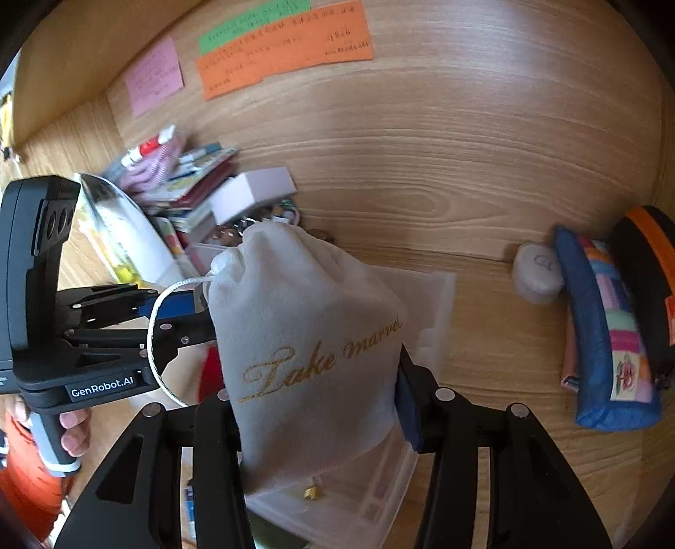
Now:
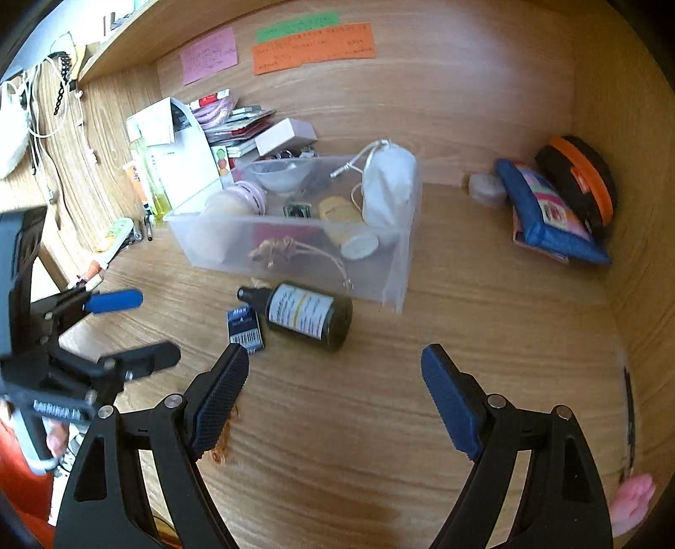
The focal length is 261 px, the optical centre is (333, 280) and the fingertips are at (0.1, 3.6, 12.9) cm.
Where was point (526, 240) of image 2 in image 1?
[579, 420]
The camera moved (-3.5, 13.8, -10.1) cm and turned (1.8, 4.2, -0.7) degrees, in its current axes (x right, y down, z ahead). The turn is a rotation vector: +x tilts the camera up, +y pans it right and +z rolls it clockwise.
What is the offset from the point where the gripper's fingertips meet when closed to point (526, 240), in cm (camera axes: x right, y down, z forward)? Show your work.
In image 1: (579, 420)
Lens distortion: too large to triangulate
Estimated depth ≈ 20.5 cm
Right of the camera ≈ 19.1 cm
Down from the camera ≈ -4.0 cm
From the fingertips = (right, down, depth) - fingertips = (19.1, -4.0, 20.5) - (0.1, 3.6, 12.9) = (19.0, -7.6, 7.6) cm
Between the fingers? no
